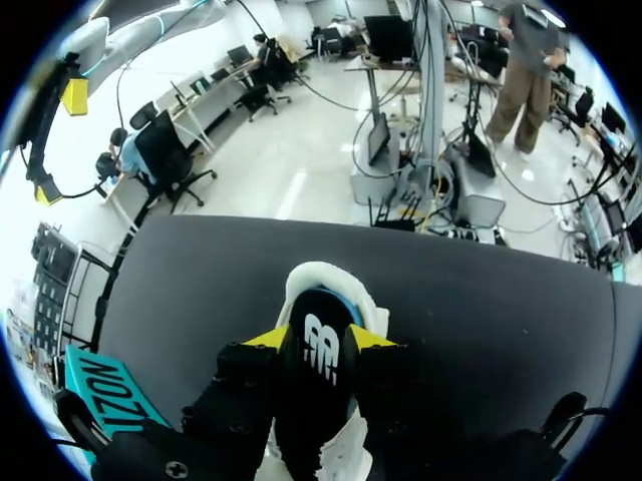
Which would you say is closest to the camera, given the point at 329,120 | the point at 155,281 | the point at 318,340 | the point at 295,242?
the point at 318,340

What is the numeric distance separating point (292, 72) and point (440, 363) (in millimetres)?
4152

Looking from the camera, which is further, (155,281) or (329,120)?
(329,120)

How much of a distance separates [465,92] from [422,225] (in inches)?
88.93

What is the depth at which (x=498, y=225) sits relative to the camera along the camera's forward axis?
858 mm

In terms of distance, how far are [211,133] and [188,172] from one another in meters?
1.73

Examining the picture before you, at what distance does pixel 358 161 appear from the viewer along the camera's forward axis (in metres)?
0.96

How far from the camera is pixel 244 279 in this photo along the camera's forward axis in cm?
28.5

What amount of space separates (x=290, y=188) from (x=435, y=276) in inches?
54.60

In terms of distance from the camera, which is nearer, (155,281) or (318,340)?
(318,340)

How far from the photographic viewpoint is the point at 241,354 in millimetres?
78

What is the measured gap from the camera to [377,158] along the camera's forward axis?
0.93 metres

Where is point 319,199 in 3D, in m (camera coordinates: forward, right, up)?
(1.354, -0.013, 0.300)

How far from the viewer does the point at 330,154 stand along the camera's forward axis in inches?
62.10

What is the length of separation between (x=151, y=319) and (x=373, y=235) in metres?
0.42

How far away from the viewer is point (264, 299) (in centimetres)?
26.1

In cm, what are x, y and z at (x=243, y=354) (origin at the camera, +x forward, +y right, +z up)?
(7.8, -3.4, -4.7)

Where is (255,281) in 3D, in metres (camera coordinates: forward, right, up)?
(0.278, -0.091, -0.048)

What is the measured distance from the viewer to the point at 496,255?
0.671 feet

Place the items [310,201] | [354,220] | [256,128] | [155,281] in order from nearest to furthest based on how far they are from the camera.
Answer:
[155,281]
[354,220]
[310,201]
[256,128]

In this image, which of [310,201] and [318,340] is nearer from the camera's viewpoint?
[318,340]

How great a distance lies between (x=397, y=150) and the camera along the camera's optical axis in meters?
1.00

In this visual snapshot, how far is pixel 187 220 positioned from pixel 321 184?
1.12m
